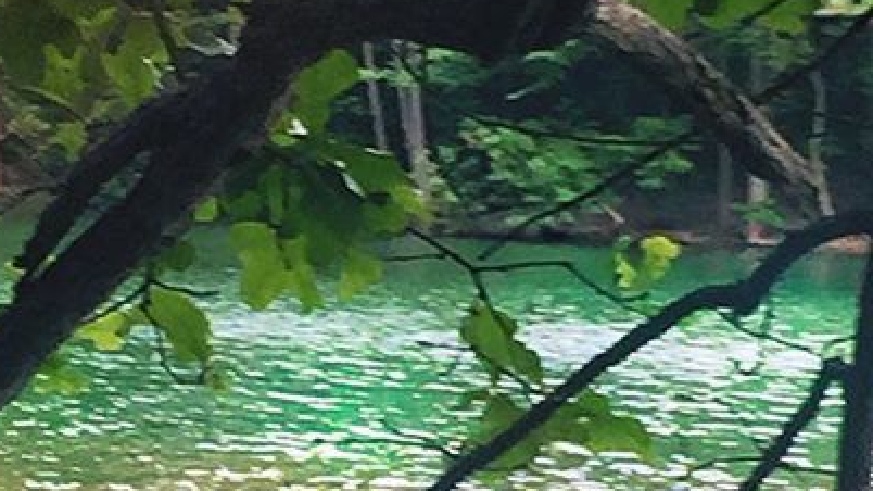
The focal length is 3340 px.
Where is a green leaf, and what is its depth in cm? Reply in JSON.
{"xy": [500, 344], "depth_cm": 475.6}
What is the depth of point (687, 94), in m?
4.425
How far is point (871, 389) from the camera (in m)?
4.235
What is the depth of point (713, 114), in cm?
446.6
